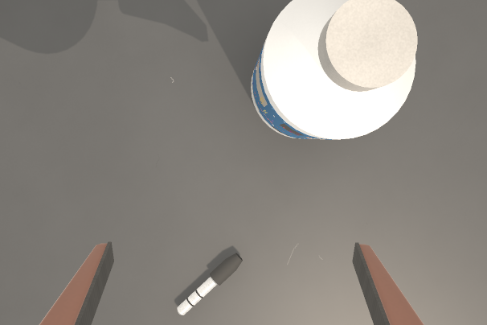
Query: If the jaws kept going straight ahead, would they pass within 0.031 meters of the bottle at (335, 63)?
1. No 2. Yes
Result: 1.
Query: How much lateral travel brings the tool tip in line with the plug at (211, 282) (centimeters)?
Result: left 1.5 centimeters
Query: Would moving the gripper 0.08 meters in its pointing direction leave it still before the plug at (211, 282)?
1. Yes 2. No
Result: 1.
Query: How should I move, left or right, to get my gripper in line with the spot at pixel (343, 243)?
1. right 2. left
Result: 1.
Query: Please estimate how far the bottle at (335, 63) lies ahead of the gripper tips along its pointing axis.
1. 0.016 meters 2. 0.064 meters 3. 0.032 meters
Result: 3.
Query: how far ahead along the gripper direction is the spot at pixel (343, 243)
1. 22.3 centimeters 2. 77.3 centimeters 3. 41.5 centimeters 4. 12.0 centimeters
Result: 4.
